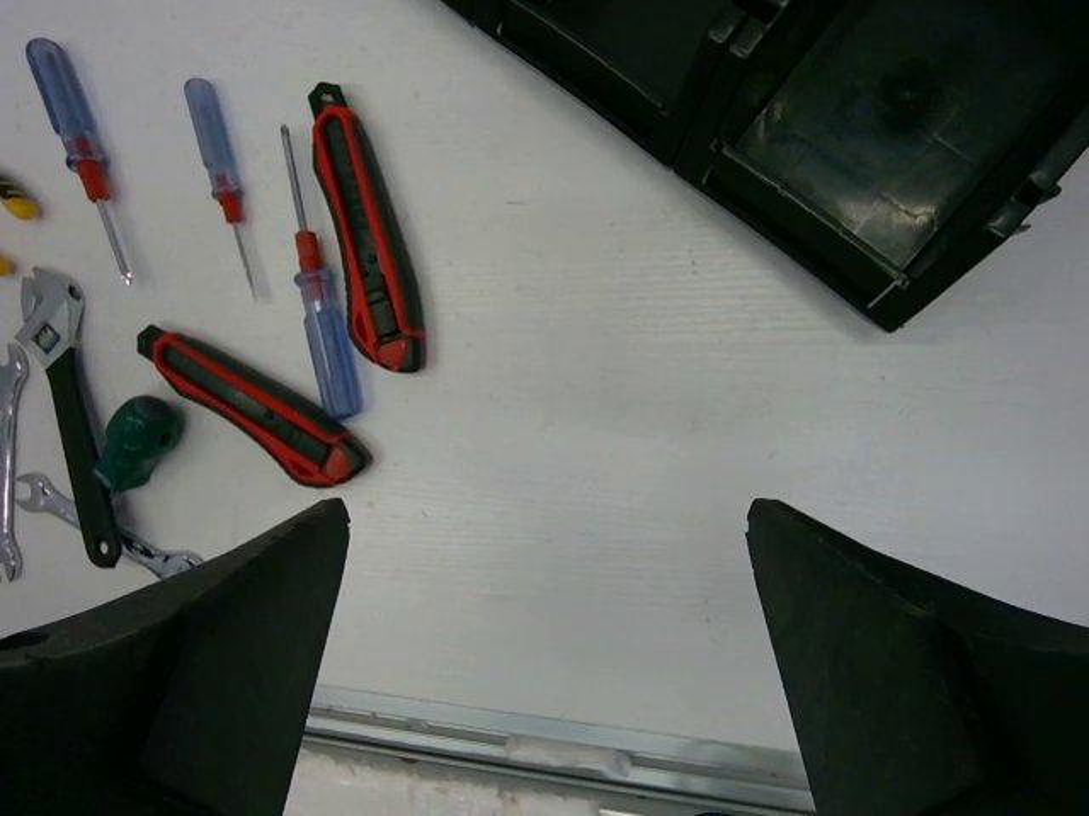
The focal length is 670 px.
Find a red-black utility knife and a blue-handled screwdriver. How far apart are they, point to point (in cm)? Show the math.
Red-black utility knife: pixel (380, 281), depth ≈ 34.4 cm
Blue-handled screwdriver: pixel (327, 330), depth ≈ 36.3 cm
Offset across the image ≈ 4.1 cm
Depth offset = 36.3 − 34.4 = 1.9 cm
Total distance = √(offset across the image² + depth offset²) = √(4.1² + 1.9²) = 4.5 cm
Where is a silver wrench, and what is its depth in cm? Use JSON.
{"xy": [46, 500], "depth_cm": 42.5}
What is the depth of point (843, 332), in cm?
30.9
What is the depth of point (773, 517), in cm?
13.3
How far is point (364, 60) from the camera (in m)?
0.36
